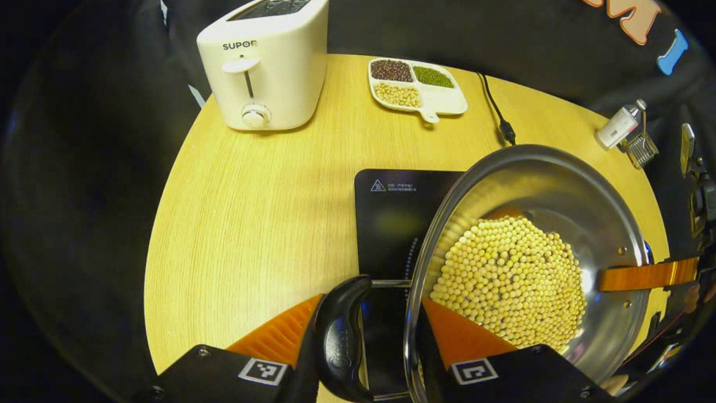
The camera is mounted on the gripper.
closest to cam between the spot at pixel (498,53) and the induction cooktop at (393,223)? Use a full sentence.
Between the spot at pixel (498,53) and the induction cooktop at (393,223), the one closer to the camera is the induction cooktop at (393,223).
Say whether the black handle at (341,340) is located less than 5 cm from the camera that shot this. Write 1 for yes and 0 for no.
0
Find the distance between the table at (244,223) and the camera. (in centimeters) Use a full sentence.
Measured from the camera, the table at (244,223) is 23.8 cm away.
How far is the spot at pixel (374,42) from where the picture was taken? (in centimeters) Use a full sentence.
From the viewpoint of this photo, the spot at pixel (374,42) is 38.2 cm away.
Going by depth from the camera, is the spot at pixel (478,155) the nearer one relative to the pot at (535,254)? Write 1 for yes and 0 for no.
0
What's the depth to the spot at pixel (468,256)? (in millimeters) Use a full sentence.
Along the camera's viewing axis, the spot at pixel (468,256) is 179 mm out.
